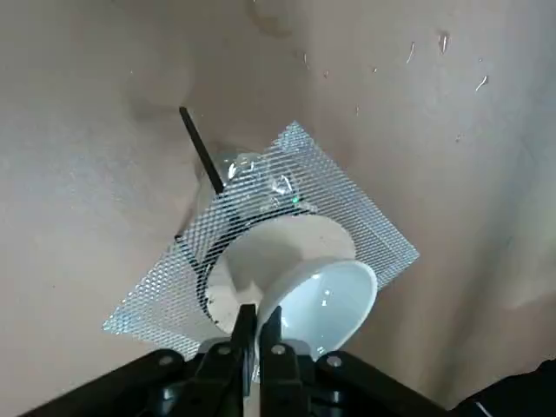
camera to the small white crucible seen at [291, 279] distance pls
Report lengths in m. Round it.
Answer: Approximately 0.14 m.
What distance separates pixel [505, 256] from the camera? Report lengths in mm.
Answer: Approximately 508 mm.
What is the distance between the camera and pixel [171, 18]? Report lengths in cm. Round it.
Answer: Approximately 21 cm.
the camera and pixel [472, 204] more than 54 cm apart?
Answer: No.
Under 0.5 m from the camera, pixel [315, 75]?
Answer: Yes.
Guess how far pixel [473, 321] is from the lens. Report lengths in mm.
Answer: Approximately 580 mm.
